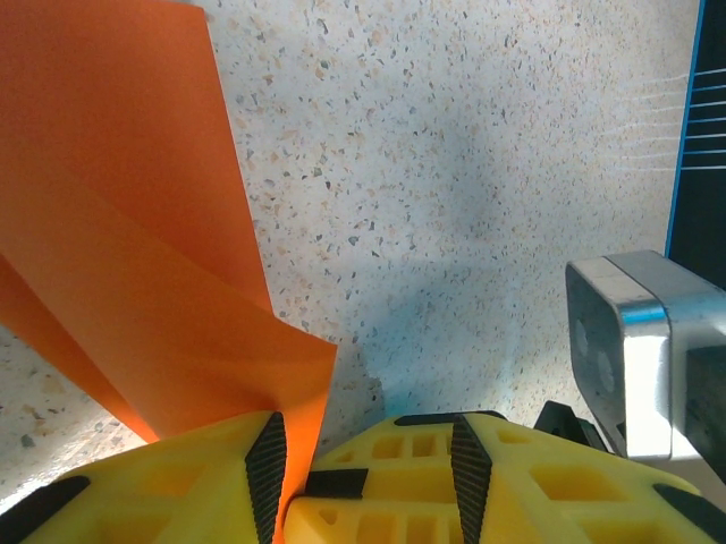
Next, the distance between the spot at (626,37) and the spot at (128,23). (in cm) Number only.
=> 35.0
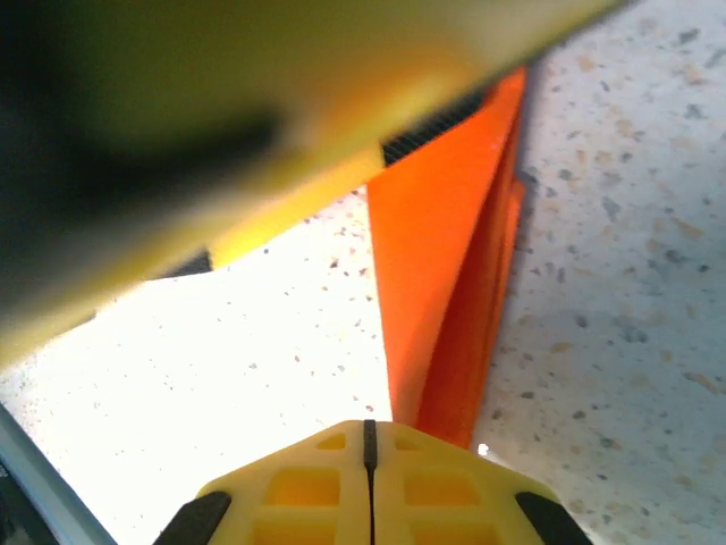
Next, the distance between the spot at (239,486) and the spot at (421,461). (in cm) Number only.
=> 2.8
